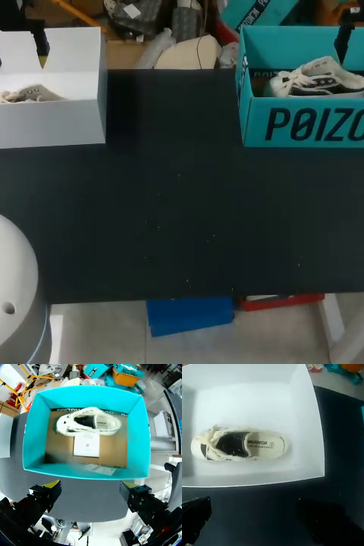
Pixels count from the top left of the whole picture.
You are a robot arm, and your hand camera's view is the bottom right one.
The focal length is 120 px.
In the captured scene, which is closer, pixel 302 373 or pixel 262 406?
pixel 302 373

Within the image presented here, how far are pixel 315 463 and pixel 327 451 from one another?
0.16 meters

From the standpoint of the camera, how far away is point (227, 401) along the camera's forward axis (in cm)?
32.2

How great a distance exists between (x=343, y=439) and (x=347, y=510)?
0.962ft

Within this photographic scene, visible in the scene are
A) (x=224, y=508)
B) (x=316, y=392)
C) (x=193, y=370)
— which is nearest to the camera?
(x=193, y=370)

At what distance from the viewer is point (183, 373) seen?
0.638 feet

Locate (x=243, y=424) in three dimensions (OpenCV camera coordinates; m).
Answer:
(-0.082, -0.089, 0.331)

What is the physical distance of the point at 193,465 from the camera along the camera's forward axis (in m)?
0.30

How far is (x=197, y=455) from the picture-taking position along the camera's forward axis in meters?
0.27

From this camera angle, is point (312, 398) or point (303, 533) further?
point (303, 533)

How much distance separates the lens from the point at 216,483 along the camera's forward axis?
0.711 ft

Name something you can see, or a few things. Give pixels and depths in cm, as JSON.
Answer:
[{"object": "cream shoe", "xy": [236, 443], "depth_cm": 26.0}]

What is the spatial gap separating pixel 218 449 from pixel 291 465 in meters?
0.21

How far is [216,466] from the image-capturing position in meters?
0.32

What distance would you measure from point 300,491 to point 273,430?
0.683 feet

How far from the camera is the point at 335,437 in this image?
1.270 feet

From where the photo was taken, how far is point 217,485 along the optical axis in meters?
0.20

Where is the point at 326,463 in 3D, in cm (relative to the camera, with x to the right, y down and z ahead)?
(18.5, 2.8, 37.9)
